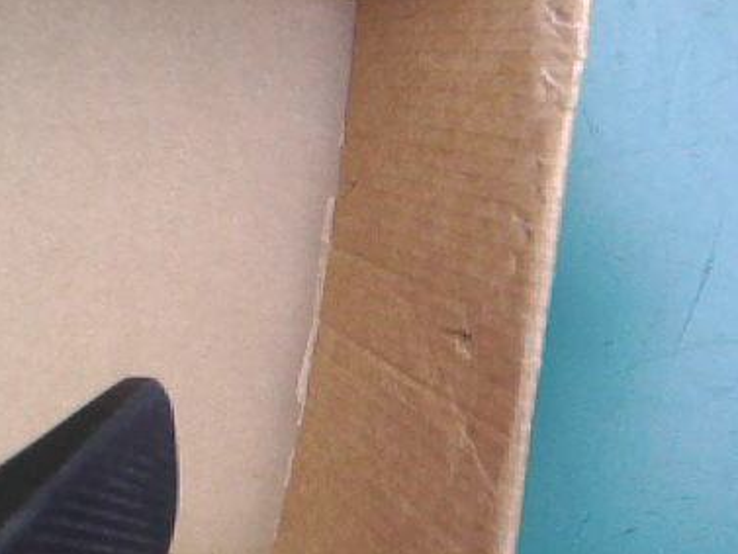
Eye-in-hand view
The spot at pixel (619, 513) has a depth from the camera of 28.9 centimeters.
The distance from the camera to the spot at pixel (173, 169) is 29.8 centimeters.
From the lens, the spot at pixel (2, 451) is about 31.2 centimeters away.
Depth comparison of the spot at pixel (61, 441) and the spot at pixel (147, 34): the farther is the spot at pixel (147, 34).
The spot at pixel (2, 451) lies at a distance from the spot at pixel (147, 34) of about 13.4 centimeters.
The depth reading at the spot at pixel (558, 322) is 28.6 centimeters.
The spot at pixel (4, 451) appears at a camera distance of 31.2 centimeters.
